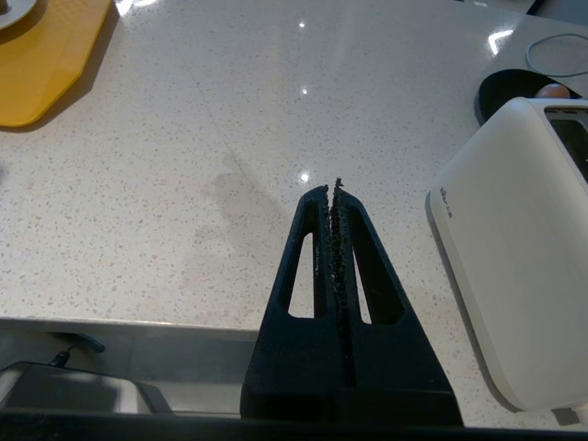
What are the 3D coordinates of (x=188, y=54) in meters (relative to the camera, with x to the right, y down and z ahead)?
(-0.135, -0.213, 0.503)

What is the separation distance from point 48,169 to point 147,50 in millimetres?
207

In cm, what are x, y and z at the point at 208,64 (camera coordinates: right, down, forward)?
(-10.9, -19.8, 49.9)

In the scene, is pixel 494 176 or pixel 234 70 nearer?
pixel 494 176

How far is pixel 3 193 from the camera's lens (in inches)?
14.14

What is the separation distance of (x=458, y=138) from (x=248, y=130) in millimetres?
275

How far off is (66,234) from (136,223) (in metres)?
0.060

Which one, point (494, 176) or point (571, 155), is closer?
point (571, 155)

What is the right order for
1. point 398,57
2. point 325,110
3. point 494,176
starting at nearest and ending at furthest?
point 494,176
point 325,110
point 398,57

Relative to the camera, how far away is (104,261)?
1.134 ft

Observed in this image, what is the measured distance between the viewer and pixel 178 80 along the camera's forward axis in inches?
18.71

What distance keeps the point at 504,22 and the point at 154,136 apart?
64.1cm

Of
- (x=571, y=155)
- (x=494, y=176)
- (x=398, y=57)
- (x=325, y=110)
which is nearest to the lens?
(x=571, y=155)

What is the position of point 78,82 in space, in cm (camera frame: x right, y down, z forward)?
(-24.7, -15.8, 44.6)

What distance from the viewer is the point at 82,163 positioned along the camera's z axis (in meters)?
0.392

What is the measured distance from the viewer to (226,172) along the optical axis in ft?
1.374

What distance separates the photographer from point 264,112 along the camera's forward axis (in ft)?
1.555

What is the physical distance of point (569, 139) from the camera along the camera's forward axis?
309mm

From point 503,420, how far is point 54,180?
468mm

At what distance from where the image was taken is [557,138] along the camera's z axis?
29.0 cm

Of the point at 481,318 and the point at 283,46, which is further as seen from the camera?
the point at 283,46

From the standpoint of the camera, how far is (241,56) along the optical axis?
518 millimetres

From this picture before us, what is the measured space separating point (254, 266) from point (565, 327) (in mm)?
250
